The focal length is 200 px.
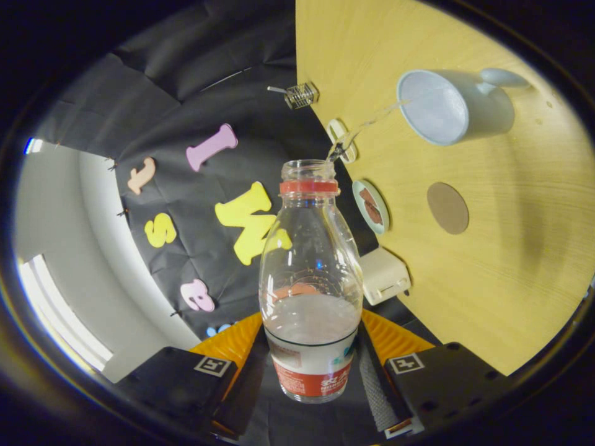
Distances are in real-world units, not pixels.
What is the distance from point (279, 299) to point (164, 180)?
118.3cm

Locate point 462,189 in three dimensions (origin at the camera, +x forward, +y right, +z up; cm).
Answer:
(20.9, 22.5, 5.7)

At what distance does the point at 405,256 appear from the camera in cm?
52.1

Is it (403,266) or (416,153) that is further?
(403,266)

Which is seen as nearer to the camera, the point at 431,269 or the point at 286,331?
the point at 286,331

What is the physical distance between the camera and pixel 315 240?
98 mm

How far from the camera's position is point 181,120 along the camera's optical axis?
2.842 feet

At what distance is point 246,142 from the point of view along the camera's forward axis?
84.4 centimetres

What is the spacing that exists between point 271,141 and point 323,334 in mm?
886

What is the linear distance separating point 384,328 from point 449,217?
0.270 meters

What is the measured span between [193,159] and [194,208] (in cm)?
29.2

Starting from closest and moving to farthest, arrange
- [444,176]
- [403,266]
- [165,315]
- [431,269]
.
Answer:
[444,176], [431,269], [403,266], [165,315]

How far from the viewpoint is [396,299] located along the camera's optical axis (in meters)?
0.845

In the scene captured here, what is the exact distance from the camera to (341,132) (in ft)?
1.728

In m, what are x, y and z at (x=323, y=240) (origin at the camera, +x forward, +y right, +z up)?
(0.099, 0.013, -0.010)

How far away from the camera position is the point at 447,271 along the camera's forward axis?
1.050ft

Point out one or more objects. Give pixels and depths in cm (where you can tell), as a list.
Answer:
- bottle (310, 285): 9.4 cm
- cup (453, 106)
- table (527, 248)
- coaster (447, 209): 26.1 cm

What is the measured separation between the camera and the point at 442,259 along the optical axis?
32.7cm
